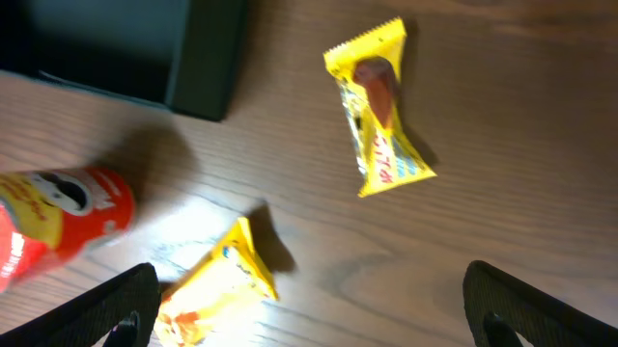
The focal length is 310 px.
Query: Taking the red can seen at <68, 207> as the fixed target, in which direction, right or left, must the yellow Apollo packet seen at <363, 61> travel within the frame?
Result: Left.
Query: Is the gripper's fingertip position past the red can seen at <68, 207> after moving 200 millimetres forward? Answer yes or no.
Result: Yes.
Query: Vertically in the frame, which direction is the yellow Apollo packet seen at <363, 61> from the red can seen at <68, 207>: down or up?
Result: Up.
